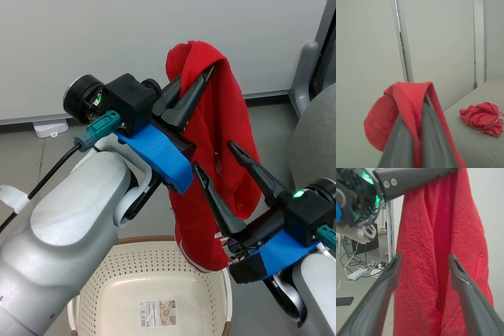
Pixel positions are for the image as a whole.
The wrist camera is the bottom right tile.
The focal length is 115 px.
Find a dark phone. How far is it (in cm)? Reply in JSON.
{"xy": [340, 301], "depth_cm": 85.0}
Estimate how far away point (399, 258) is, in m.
0.094
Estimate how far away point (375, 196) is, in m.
0.077
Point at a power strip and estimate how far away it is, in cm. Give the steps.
Location: (359, 274)
Endpoints: (348, 279), (366, 269)
Span in the image = √((366 − 348)² + (279 − 269)²) = 21 px
True span ≈ 21.4 cm
Distance = focal length × true span / span in the image = 115 × 21.4 / 21 = 117.2 cm
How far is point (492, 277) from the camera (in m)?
0.617
